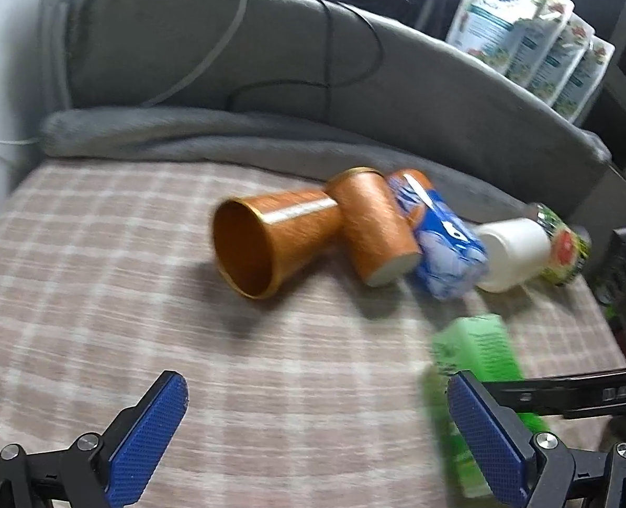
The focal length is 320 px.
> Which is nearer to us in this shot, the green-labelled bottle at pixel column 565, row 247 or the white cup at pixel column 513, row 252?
white cup
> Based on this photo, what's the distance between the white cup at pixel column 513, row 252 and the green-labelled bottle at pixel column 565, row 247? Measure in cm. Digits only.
13.6
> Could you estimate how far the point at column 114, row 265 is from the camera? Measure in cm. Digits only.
21.0
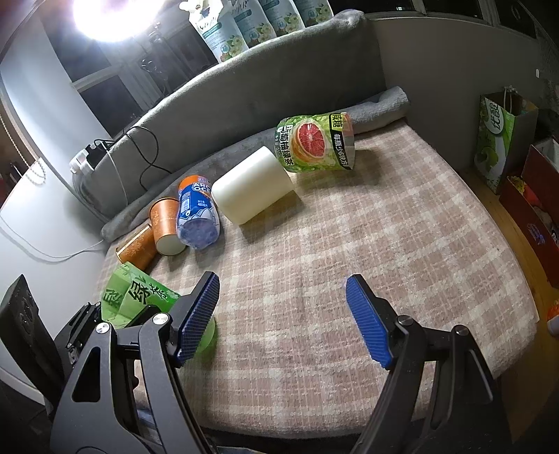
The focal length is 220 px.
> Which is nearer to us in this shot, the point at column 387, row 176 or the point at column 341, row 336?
point at column 341, row 336
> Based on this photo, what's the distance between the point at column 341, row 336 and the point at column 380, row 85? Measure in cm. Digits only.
40.1
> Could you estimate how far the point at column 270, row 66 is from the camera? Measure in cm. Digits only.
28.9
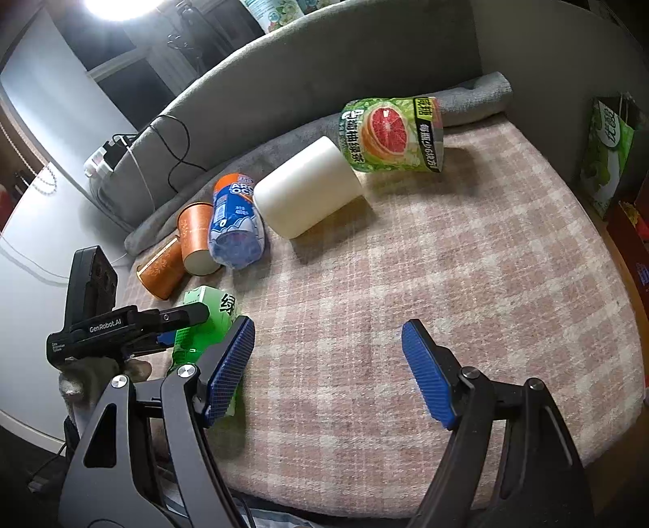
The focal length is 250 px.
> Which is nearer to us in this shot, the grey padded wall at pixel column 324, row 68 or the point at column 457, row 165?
point at column 457, row 165
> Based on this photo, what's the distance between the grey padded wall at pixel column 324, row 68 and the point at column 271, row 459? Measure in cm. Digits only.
42.5
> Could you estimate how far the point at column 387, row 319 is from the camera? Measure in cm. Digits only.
17.8
